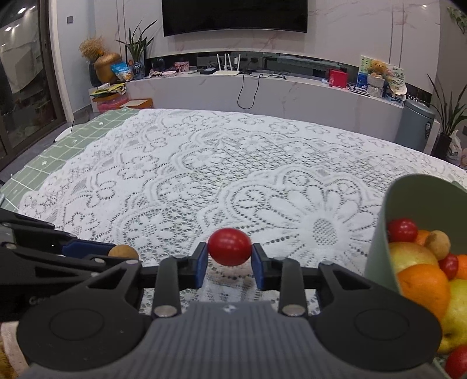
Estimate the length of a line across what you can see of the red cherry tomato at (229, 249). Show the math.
Real size ≈ 2.6 cm
Edges: (228, 227), (231, 266)
Size in pixels = √((231 − 228)² + (266 − 227)²) = 39 px
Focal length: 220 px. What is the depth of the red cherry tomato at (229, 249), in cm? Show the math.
Depth = focal length × real size / size in pixels = 220 × 2.6 / 39 = 14.7 cm
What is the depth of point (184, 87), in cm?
165.3
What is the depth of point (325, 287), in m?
0.074
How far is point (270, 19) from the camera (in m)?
1.231
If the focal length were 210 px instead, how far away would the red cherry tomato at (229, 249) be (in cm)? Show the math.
Depth = focal length × real size / size in pixels = 210 × 2.6 / 39 = 14.0 cm
